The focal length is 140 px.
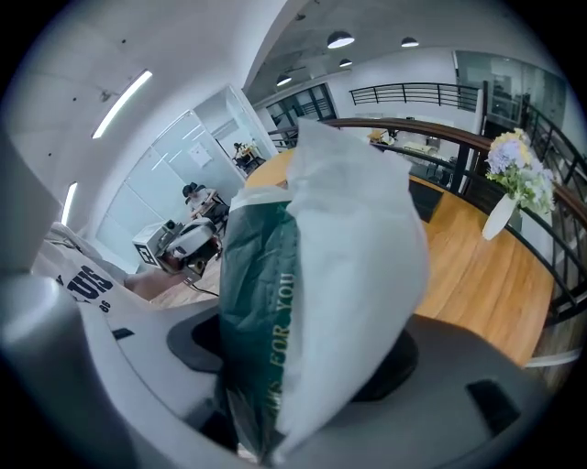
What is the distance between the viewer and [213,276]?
7.082 ft

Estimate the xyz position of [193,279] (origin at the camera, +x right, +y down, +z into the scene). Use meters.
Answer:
(-0.225, 0.113, 0.271)

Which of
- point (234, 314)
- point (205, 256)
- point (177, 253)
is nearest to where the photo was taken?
point (234, 314)

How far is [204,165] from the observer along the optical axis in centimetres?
266.2

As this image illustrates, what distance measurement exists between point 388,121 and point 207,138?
10.497 ft

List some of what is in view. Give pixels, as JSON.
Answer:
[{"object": "packet", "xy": [348, 257]}]

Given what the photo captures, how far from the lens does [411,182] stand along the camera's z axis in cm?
52.3

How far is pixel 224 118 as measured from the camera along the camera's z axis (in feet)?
12.903

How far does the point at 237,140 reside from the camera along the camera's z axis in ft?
15.115

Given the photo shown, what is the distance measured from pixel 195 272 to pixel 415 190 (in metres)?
0.844

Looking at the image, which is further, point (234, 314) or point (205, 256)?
point (205, 256)

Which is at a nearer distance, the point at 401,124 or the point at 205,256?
the point at 205,256

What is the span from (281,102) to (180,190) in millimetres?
5918

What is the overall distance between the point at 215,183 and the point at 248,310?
360.1 centimetres

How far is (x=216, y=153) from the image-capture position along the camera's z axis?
2.619m

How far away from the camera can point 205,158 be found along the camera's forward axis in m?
2.600

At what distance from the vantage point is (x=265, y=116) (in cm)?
478.8

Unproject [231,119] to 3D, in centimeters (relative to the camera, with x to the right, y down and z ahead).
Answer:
(-218.5, -411.2, 407.0)
